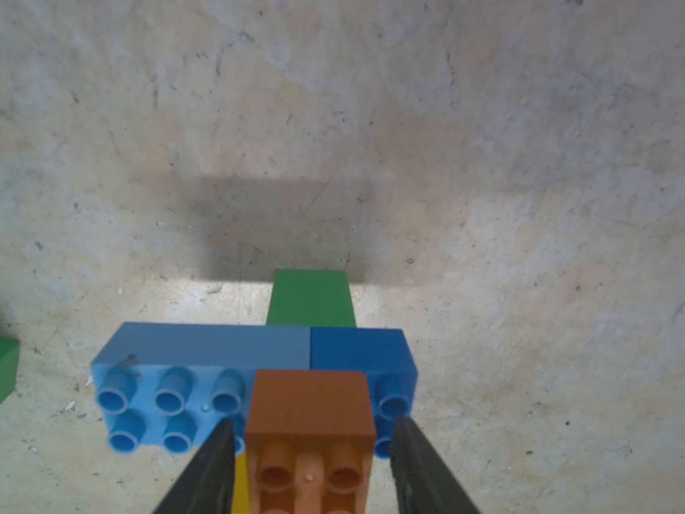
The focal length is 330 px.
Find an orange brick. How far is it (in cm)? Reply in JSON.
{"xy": [310, 428], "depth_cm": 7.8}
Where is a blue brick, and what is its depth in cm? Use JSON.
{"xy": [174, 374], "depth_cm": 9.6}
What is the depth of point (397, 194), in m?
0.138
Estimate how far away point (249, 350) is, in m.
0.101
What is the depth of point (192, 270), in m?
0.150
